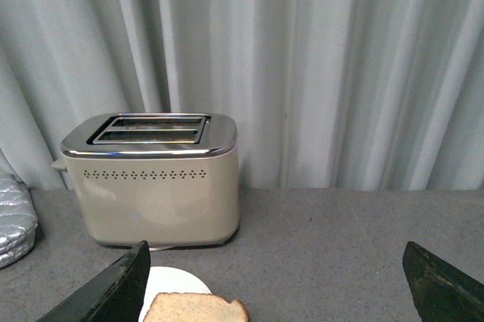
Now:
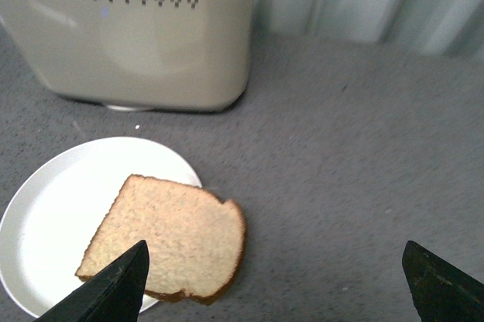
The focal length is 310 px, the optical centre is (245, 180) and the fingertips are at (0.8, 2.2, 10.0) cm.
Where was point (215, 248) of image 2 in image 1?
out of view
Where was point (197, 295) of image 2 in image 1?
out of view
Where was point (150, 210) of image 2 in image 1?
[175, 316]
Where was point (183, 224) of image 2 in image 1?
out of view
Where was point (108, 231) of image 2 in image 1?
out of view
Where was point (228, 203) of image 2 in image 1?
[233, 302]
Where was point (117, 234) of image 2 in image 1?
out of view
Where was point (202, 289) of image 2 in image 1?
out of view
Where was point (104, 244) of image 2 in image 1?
out of view
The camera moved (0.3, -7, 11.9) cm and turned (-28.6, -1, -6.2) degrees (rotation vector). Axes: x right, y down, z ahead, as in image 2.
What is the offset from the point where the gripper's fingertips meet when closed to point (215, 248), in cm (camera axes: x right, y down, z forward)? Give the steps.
Match in image 1: out of view, so can't triangulate
Depth ≈ 25.7 cm
Right of the camera = (x - centre x) * depth / focal length = (215 - 245) * 25.7 / 310 = -2.5 cm
Down from the camera = (y - centre y) * depth / focal length = (248 - 180) * 25.7 / 310 = 5.6 cm
From the fingertips = (right, down, depth) - fingertips = (-2.5, 5.6, 25.7) - (0.8, 2.2, 10.0) = (-3.3, 3.4, 15.7) cm
Would closing now pinch that exact spot? no
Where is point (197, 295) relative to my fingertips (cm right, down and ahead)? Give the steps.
Match in image 1: out of view, so can't triangulate
Depth ≈ 23.5 cm
Right of the camera = (x - centre x) * depth / focal length = (197 - 245) * 23.5 / 310 = -3.6 cm
Down from the camera = (y - centre y) * depth / focal length = (295 - 180) * 23.5 / 310 = 8.7 cm
From the fingertips = (right, down, depth) - fingertips = (-3.6, 8.7, 23.5) - (0.8, 2.2, 10.0) = (-4.4, 6.5, 13.5) cm
Would closing now pinch that exact spot? no
